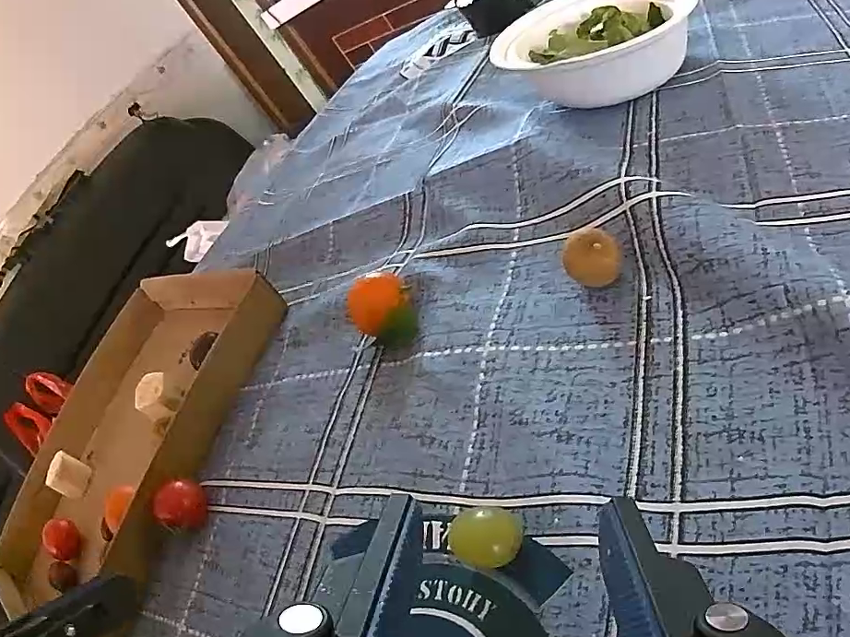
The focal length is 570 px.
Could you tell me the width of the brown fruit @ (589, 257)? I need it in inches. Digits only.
1.0
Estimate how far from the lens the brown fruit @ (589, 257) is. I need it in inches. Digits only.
9.5
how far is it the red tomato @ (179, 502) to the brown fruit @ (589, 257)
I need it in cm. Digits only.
24.8
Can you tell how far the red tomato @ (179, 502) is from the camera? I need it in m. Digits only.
0.268
